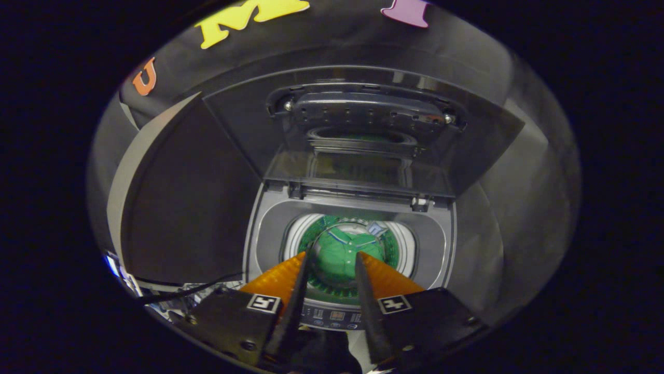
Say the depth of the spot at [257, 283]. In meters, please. Around 0.081 meters.
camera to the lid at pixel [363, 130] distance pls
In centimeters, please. It's about 15.3 centimeters away.
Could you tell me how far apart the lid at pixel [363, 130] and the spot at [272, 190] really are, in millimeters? I'd say 217 millimeters.
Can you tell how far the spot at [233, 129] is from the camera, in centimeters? The depth is 18.3 centimeters.
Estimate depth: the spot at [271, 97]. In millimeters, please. Around 134 millimeters.
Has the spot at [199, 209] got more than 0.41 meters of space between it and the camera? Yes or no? No
